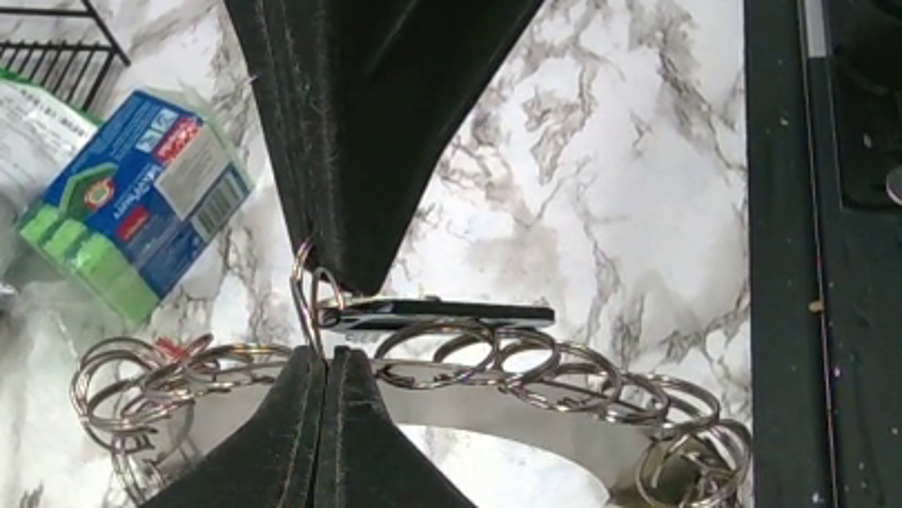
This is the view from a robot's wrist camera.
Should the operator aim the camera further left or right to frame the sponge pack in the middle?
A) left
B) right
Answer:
A) left
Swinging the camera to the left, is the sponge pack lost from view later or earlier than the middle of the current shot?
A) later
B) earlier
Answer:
A) later
